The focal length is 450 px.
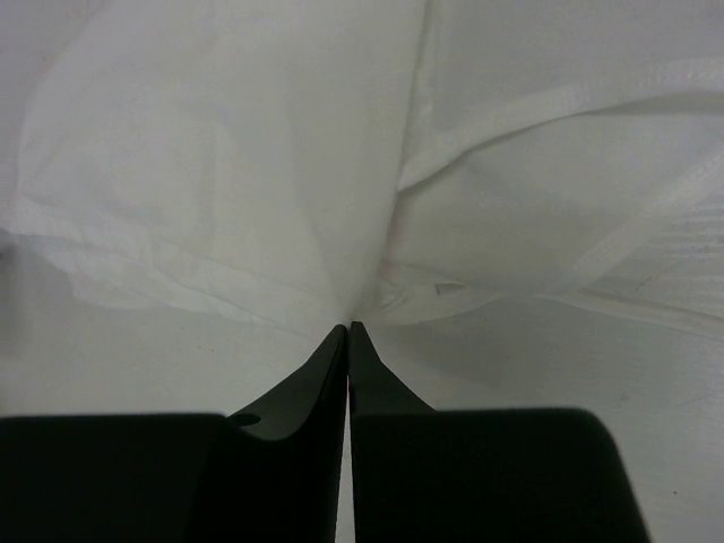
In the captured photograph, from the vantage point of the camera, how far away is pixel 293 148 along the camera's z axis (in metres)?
0.182

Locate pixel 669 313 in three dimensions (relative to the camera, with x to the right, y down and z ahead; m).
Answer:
(0.089, 0.011, 0.129)

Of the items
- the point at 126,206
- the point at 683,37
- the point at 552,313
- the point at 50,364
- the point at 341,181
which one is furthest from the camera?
the point at 50,364

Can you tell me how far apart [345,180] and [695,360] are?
0.421 ft

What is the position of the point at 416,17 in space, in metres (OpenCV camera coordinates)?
(0.018, -0.086, 0.148)

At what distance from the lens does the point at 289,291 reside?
19.6 centimetres

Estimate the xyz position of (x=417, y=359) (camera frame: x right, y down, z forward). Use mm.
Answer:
(21, 32, 173)

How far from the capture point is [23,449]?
3.3 centimetres

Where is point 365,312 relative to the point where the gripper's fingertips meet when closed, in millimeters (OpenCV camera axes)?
(6, -4, 31)

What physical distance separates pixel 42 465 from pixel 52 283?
33.3 centimetres

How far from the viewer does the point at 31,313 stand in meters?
0.329

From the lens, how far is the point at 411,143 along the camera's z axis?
15.6 centimetres

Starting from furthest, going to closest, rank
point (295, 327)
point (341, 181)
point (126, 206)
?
point (126, 206) > point (295, 327) > point (341, 181)

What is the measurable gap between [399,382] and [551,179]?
0.084 meters

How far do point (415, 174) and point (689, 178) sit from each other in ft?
0.265

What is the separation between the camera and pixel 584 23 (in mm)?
126

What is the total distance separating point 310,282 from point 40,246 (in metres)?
0.213

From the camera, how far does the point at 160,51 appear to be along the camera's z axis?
0.679 feet

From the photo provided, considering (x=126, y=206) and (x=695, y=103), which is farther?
(x=126, y=206)

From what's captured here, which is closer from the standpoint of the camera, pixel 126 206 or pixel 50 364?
pixel 126 206

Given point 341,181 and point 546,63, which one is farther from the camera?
point 341,181

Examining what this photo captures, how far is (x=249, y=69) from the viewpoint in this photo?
0.604ft

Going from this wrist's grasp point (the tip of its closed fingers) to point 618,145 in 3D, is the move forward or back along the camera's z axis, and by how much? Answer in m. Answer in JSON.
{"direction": "back", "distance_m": 0.022}

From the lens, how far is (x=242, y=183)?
0.198 metres

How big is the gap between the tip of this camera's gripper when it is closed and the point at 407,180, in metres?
0.058

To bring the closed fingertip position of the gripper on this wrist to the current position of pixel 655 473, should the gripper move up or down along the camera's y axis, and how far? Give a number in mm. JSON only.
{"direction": "down", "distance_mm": 43}

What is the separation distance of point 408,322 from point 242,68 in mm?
126
